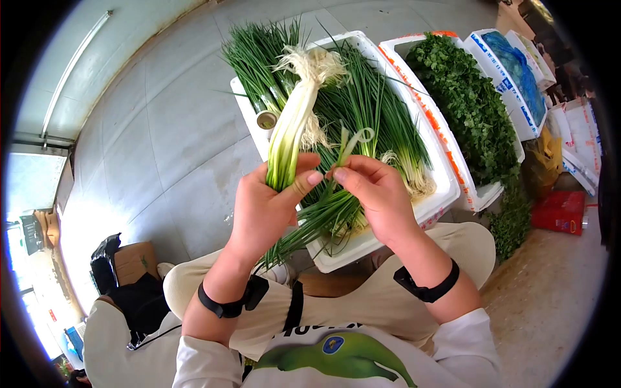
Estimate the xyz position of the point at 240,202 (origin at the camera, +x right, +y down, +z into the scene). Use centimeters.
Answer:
(-7.6, 0.1, 20.7)

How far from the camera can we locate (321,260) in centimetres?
46.7

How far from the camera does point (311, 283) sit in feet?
2.242

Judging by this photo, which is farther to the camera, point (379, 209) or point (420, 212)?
point (420, 212)

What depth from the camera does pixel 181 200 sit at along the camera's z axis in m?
0.770

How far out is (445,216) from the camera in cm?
76.8

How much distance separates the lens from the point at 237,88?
46.4 cm

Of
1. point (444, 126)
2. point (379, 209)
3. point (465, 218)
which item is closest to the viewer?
point (379, 209)

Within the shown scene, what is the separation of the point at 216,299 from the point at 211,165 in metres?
0.694

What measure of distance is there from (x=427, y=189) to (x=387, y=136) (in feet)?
0.656

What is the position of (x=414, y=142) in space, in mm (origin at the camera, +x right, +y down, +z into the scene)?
(299, -170, 499)

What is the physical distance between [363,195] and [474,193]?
48.2cm

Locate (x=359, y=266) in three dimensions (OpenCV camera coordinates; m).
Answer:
(0.197, 0.265, 0.763)

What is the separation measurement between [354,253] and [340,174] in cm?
29.4

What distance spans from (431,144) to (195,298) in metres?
0.627

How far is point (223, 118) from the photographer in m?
0.765

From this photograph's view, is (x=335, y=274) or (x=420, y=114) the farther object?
(x=335, y=274)

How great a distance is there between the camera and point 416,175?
539mm

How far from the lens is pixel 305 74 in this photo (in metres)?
0.138

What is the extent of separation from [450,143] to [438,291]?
0.421m

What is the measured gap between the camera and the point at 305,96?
0.139 metres

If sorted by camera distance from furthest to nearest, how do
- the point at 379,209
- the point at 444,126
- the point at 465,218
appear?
1. the point at 465,218
2. the point at 444,126
3. the point at 379,209

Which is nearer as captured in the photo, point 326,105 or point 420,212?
point 420,212
